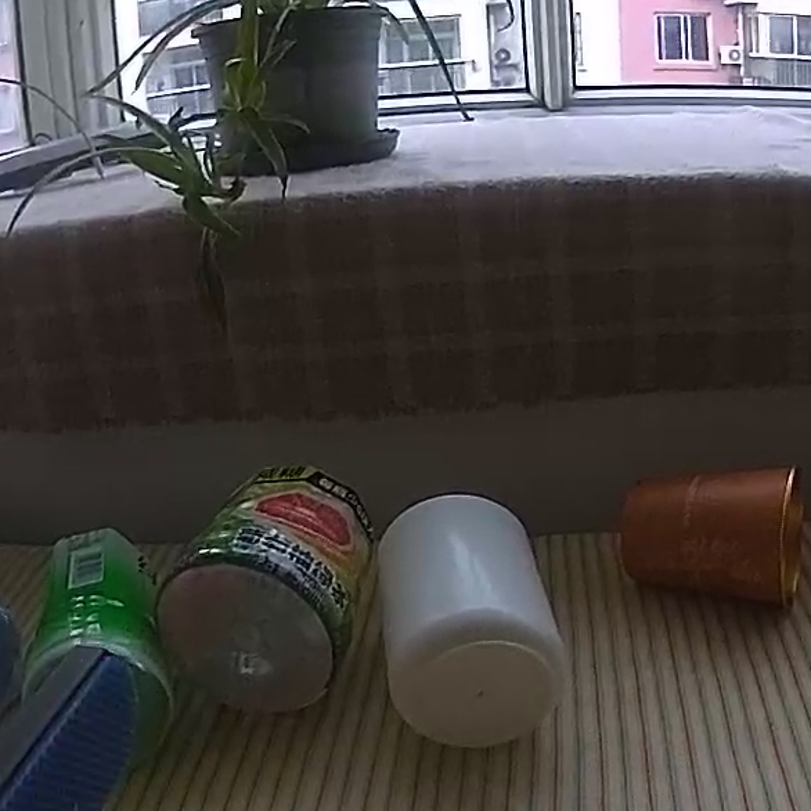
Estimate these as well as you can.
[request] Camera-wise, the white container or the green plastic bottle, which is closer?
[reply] white container
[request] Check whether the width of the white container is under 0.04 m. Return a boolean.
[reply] False
